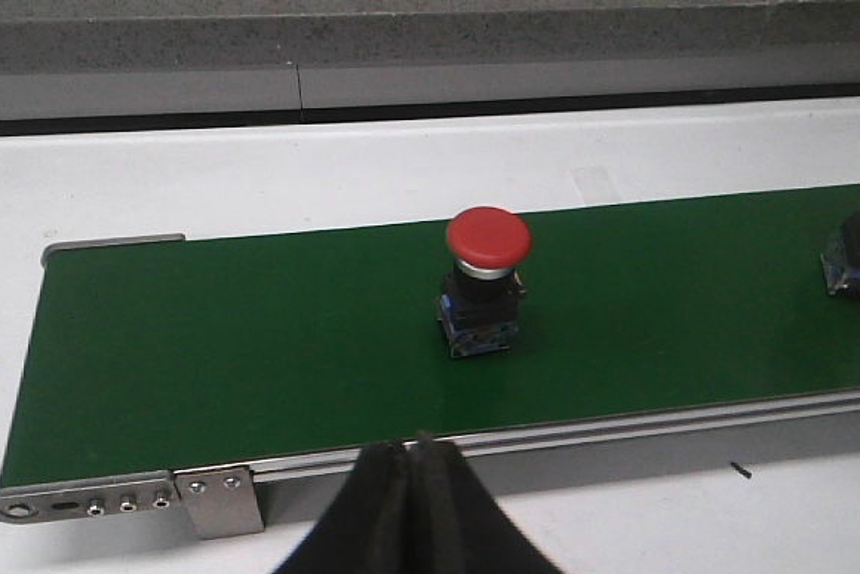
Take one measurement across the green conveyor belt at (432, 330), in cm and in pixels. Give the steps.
Physical size ≈ 42.7 cm
Endpoints: (25, 369), (825, 294)
Size in pixels = sqrt((825 - 25)^2 + (369 - 294)^2) = 804 px
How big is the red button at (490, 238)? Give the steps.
Physical size ≈ 3.7 cm
Endpoints: (447, 238), (530, 238)
Size in pixels = 530 - 447 = 83 px
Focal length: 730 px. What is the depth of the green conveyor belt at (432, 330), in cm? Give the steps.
Distance = focal length * physical size / size in pixels = 730 * 42.7 / 804 = 38.8 cm
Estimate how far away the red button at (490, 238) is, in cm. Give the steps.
Distance = focal length * physical size / size in pixels = 730 * 3.7 / 83 = 32.5 cm
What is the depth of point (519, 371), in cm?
36.8
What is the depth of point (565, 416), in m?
0.352
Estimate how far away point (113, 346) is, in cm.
37.1
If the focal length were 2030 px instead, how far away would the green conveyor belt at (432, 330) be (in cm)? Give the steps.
Distance = focal length * physical size / size in pixels = 2030 * 42.7 / 804 = 107.8 cm
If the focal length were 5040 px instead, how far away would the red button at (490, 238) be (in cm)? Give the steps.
Distance = focal length * physical size / size in pixels = 5040 * 3.7 / 83 = 224.7 cm
